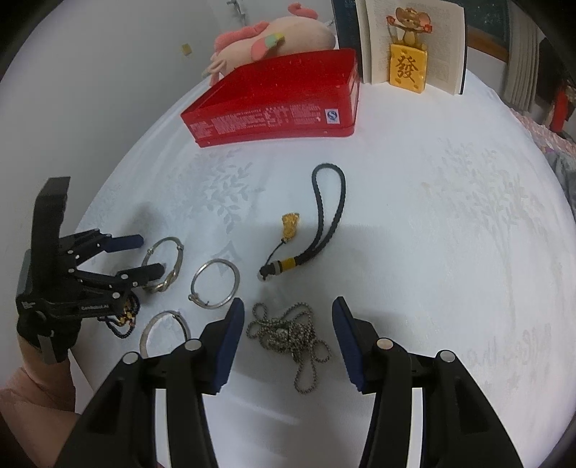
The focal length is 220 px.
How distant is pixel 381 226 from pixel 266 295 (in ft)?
0.350

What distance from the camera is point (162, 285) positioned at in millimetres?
197

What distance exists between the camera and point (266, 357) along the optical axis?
0.141 metres

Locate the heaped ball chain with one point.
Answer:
(292, 333)

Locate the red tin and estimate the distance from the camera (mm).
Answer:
[281, 104], 219 mm

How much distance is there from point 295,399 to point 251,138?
299mm

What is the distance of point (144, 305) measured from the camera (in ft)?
0.631

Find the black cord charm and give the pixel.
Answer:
(324, 220)

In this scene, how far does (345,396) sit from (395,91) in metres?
0.433

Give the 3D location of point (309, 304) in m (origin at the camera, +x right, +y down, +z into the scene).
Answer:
(0.016, 0.042, 0.154)

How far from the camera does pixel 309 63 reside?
12.77 inches

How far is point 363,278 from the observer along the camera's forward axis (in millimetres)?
152

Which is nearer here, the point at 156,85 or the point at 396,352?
the point at 396,352

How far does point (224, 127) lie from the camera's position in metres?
0.268

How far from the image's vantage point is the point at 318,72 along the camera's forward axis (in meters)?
0.337

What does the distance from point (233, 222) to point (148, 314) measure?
0.130m

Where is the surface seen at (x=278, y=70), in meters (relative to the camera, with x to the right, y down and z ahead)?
(-0.019, -0.363, 0.353)

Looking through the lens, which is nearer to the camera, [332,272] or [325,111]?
[332,272]

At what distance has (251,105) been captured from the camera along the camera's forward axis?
22.7 cm

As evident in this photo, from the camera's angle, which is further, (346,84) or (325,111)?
(325,111)

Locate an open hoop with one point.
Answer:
(164, 333)

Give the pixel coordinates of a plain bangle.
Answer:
(215,284)
